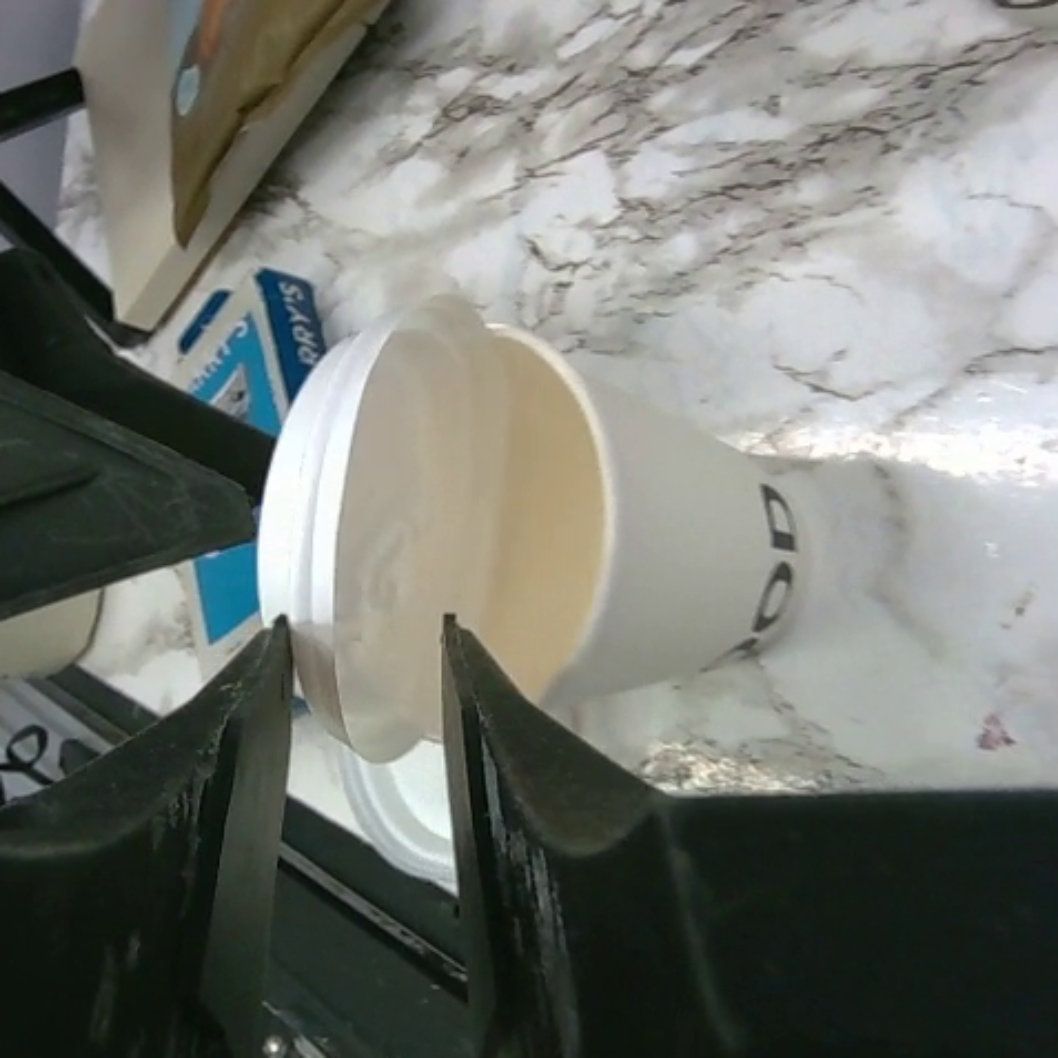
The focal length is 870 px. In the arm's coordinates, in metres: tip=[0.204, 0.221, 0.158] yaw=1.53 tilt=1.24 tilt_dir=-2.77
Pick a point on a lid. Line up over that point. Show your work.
Lid: pixel (380, 511)
Where the gripper would land: (367, 652)
Offset right in the picture: about -0.001 m
Offset up in the picture: about 0.025 m
Picture right, in the arm's axes = (cos(yaw), sin(yaw)) = (cos(1.53), sin(1.53)) = (0.041, 0.999)
Picture up, in the arm's axes = (-sin(yaw), cos(yaw)) = (-0.999, 0.041)
Move = offset right * picture right + offset up * picture up = -0.001 * (0.041, 0.999) + 0.025 * (-0.999, 0.041) = (-0.025, 0.000) m
Goal = tip + move = (0.204, 0.221) + (-0.025, 0.000) = (0.179, 0.221) m
Distance to move = sqrt((-0.025)^2 + 0.000^2) = 0.025 m
Lined up already (within 0.02 m)? 0.025 >= 0.02, so no
